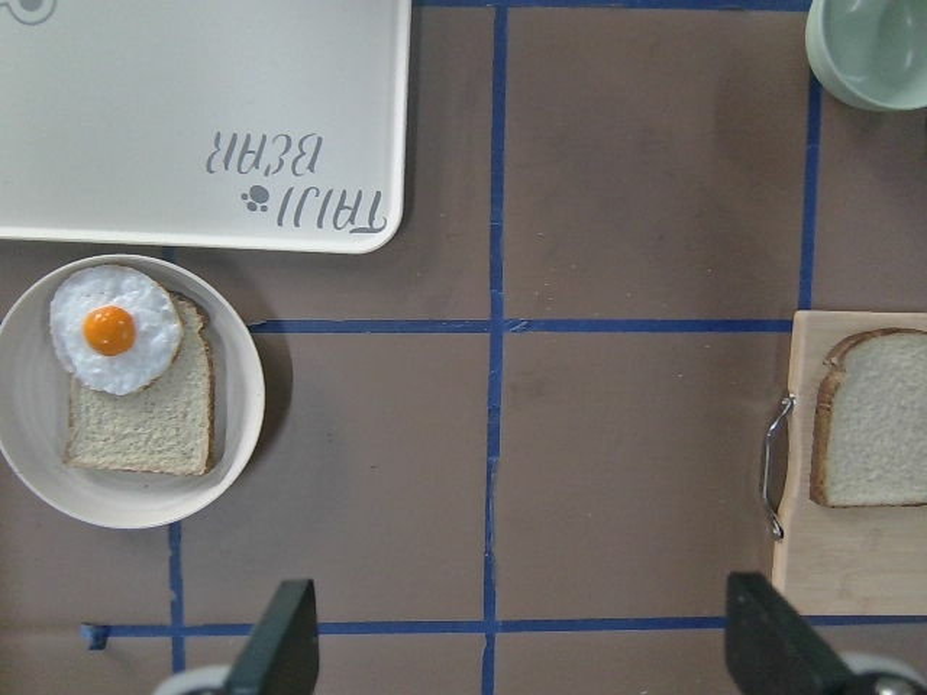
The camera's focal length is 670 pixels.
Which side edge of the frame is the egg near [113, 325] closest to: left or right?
left
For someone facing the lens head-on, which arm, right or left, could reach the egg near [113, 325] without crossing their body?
right
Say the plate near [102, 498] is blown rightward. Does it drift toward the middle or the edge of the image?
the middle
